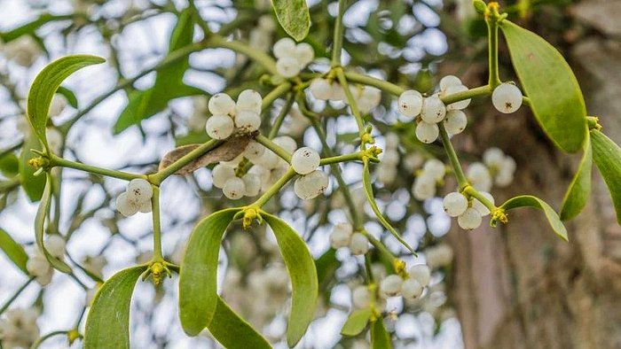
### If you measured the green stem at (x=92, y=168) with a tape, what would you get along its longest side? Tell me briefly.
I'd say 2.8 cm.

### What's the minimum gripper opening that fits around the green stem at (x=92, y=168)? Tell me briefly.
It measures about 0.2 cm.

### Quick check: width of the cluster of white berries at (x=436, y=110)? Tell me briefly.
Somewhere near 2.0 cm.

